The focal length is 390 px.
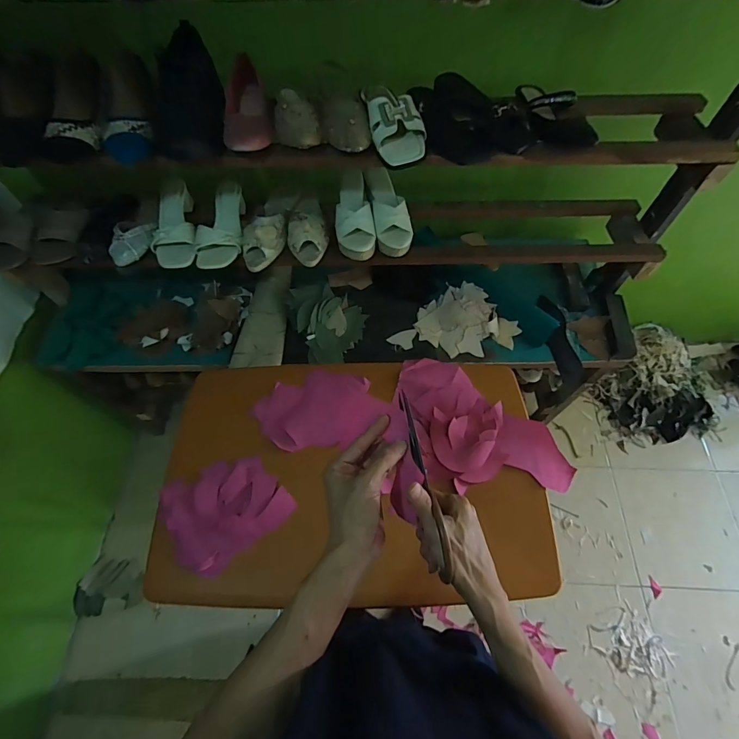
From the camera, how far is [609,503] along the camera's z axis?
139.2 cm

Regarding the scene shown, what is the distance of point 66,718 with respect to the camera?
1118 mm

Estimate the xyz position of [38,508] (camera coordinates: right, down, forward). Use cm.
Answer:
(-90.9, 38.2, 107.2)

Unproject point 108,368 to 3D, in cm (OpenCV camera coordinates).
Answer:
(-71.8, -0.2, 107.1)

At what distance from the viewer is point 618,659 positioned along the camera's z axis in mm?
1192

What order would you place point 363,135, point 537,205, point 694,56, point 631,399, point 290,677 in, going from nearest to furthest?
point 290,677
point 363,135
point 694,56
point 537,205
point 631,399

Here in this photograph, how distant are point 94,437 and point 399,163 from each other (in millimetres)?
1221

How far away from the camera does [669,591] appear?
4.101 feet

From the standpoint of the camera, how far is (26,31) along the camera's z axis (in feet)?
2.12

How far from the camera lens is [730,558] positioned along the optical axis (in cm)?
127.5

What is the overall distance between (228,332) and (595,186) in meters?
1.03

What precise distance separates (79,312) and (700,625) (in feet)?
6.67

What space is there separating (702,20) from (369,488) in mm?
972

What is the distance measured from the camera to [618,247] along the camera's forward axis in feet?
3.00

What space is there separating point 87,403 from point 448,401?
1.08 metres

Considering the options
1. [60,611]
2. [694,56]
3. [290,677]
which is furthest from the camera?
[60,611]

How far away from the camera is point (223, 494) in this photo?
737 millimetres

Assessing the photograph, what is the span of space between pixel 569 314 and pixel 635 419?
0.74 m

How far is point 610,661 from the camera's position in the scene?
3.911 feet

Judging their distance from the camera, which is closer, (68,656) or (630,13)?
(630,13)

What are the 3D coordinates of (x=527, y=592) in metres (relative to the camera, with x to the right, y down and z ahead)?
(0.280, 0.396, 0.691)

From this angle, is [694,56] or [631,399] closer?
[694,56]
